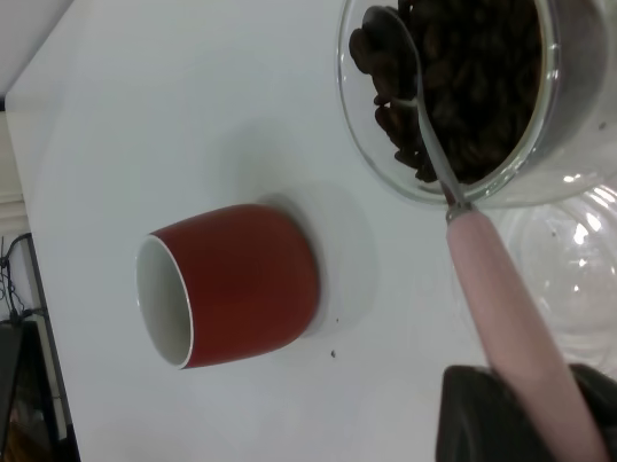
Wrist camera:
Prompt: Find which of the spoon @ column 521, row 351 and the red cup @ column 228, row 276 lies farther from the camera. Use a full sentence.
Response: Comparing the red cup @ column 228, row 276 and the spoon @ column 521, row 351, the more distant object is the red cup.

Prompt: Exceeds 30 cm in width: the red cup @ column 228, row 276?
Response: no

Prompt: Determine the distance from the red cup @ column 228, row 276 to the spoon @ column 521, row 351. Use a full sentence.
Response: The vector from the red cup @ column 228, row 276 to the spoon @ column 521, row 351 has a length of 26.5 cm.

